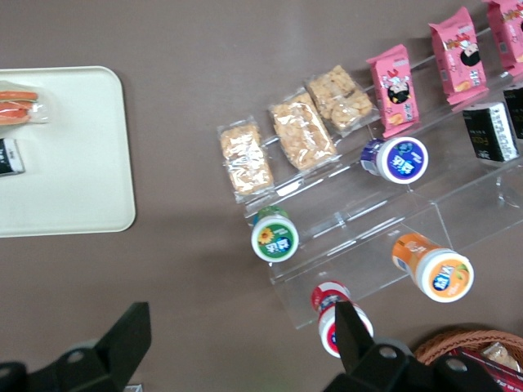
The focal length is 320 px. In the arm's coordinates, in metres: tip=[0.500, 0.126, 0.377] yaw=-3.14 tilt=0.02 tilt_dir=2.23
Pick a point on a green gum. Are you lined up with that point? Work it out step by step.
Green gum: pixel (274, 234)
Going straight down, the gripper lands at: (256, 198)
Gap right in the picture ≈ 0.023 m
Gap up in the picture ≈ -0.024 m
Picture right, in the arm's axes = (cos(yaw), sin(yaw)) = (cos(-3.14), sin(-3.14)) = (-1.000, -0.002)
Picture up, in the arm's axes = (-sin(yaw), cos(yaw)) = (0.002, -1.000)
Move = gap right · picture right + gap up · picture up = 0.023 · (-1.000, -0.002) + (-0.024) · (0.002, -1.000) = (-0.023, 0.024) m
Goal = tip + move = (0.500, 0.126) + (-0.023, 0.024) = (0.477, 0.150) m
Length of the move = √((-0.023)² + 0.024²) = 0.033 m
Lined up (within 0.02 m)? 0.033 ≥ 0.02, so no
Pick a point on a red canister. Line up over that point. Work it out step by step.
Red canister: pixel (328, 315)
Going straight down, the gripper lands at: (256, 198)
Gap right in the picture ≈ 0.077 m
Gap up in the picture ≈ -0.100 m
Picture right, in the arm's axes = (cos(yaw), sin(yaw)) = (cos(-3.14), sin(-3.14)) = (-1.000, -0.002)
Picture up, in the arm's axes = (-sin(yaw), cos(yaw)) = (0.002, -1.000)
Move = gap right · picture right + gap up · picture up = 0.077 · (-1.000, -0.002) + (-0.100) · (0.002, -1.000) = (-0.077, 0.100) m
Goal = tip + move = (0.500, 0.126) + (-0.077, 0.100) = (0.423, 0.226) m
Length of the move = √((-0.077)² + 0.100²) = 0.126 m
Lined up to begin with (within 0.02 m)? 0.126 ≥ 0.02, so no
